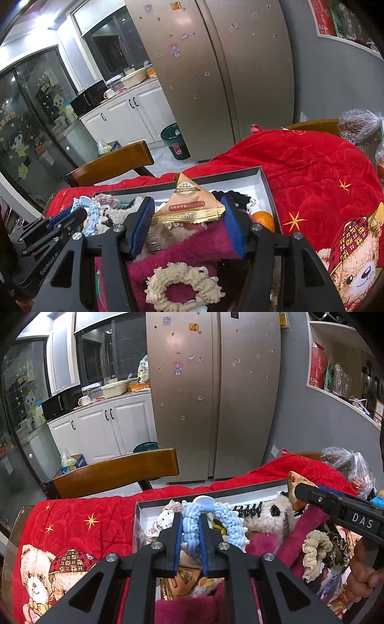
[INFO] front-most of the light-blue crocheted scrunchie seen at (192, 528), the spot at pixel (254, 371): The light-blue crocheted scrunchie seen at (192, 528)
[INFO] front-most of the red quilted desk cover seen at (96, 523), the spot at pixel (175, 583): The spot at pixel (175, 583)
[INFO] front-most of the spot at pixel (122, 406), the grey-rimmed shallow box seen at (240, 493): The grey-rimmed shallow box seen at (240, 493)
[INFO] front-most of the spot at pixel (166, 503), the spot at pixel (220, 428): The spot at pixel (166, 503)
